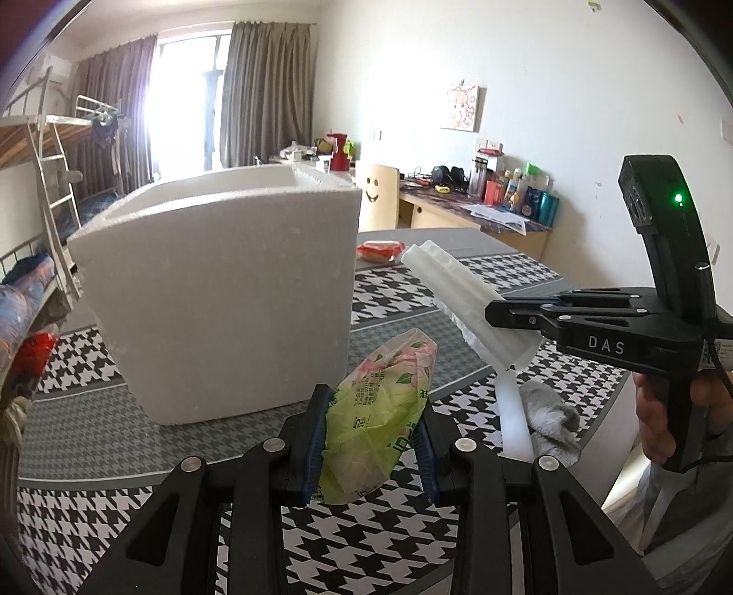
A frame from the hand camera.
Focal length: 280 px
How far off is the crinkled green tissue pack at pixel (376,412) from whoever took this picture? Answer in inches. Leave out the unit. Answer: 3.8
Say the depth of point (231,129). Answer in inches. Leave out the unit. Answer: 101.0
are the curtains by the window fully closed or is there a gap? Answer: There's a gap between them, with bright light coming through.
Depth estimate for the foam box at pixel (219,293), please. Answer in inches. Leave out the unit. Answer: 5.4
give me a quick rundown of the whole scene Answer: A white foam box sits on a table with a black and white houndstooth cloth, and the near gripper is holding a green and pink plastic package. On the right, a hand holds a second black gripper marked DAS, which has a whitish package in its jaws. Behind are a bunk bed, grey curtains at a bright window, and a cluttered desk against the wall.
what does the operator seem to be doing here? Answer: Looks like they're using grippers to pick up packaged items around a foam box, perhaps to put them in it.
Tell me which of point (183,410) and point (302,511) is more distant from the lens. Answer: point (183,410)
